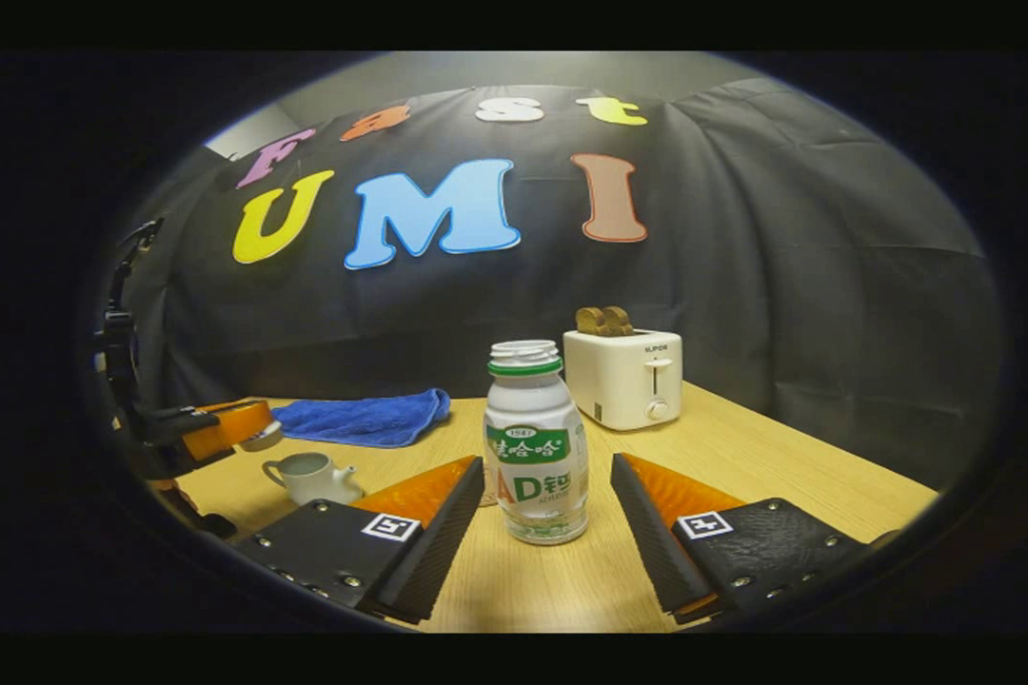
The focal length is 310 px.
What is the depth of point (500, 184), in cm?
51.4
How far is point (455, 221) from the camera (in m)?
0.53
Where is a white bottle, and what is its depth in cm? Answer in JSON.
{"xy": [533, 420], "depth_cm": 16.2}
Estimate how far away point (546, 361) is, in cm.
16.3
